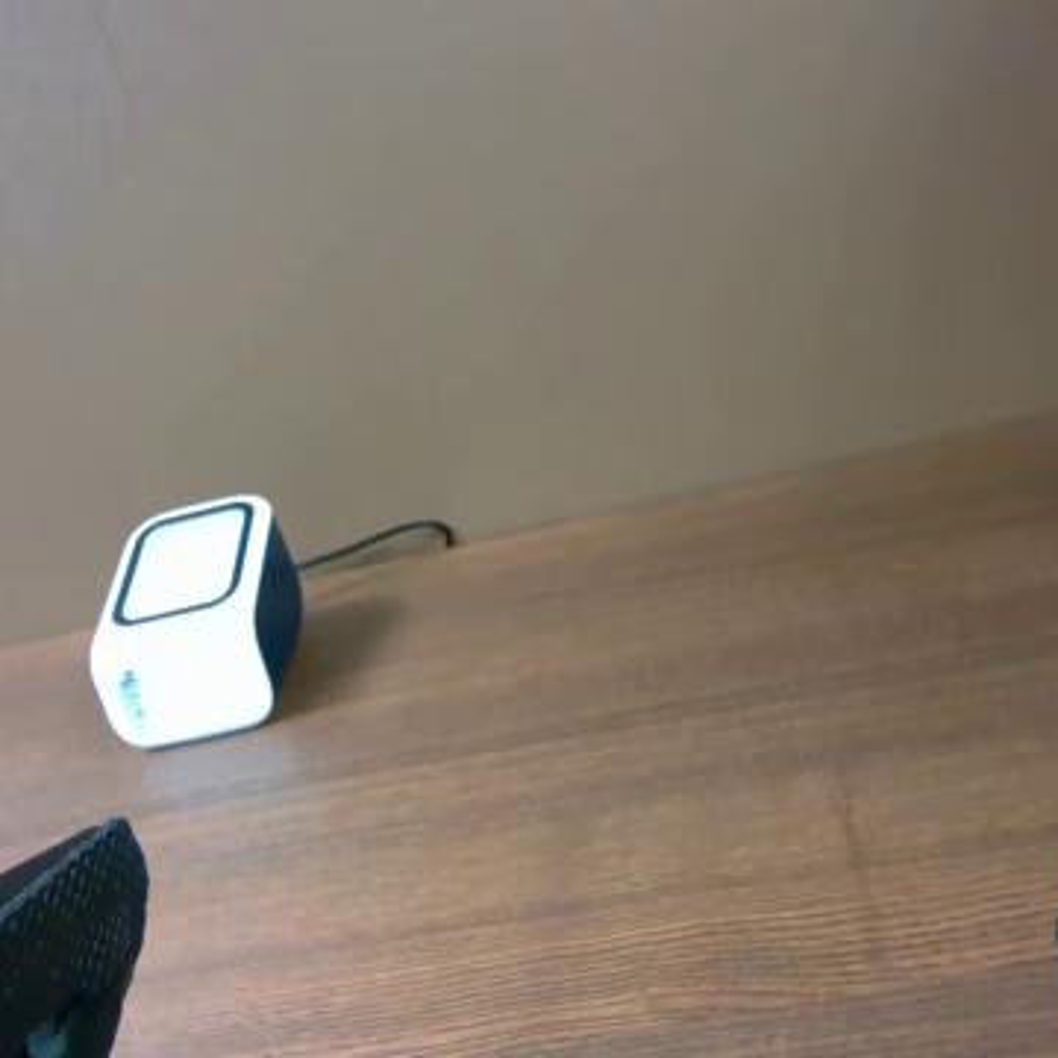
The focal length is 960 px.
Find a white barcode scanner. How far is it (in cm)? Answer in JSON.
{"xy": [204, 612], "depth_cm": 48.6}
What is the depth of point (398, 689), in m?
0.500
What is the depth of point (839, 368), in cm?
60.1
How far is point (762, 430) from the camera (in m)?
0.617
